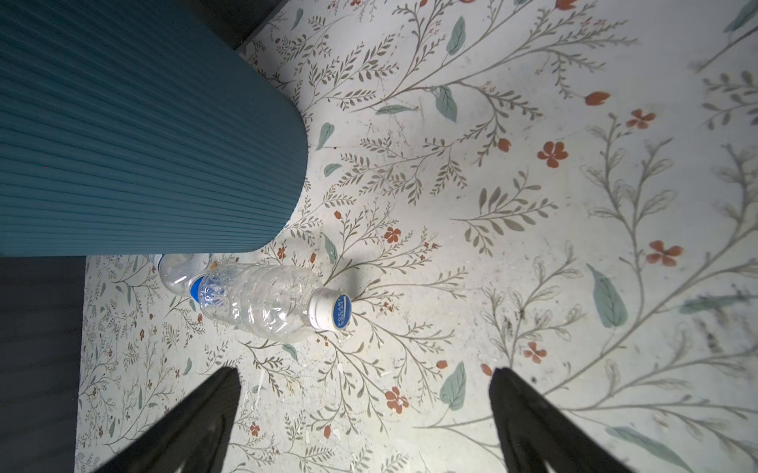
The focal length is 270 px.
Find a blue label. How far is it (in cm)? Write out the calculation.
Position in the image: (340, 314)
Edges: (340, 328), (343, 295)
Apparent span = √((343 - 340)² + (328 - 295)²) = 33 px
Physical span ≈ 2.5 cm
Distance from the camera = focal length · physical span / apparent span = 270 · 2.5 / 33 = 20.5 cm
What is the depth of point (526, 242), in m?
0.182
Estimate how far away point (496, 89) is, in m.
0.204
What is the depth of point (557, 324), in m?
0.168
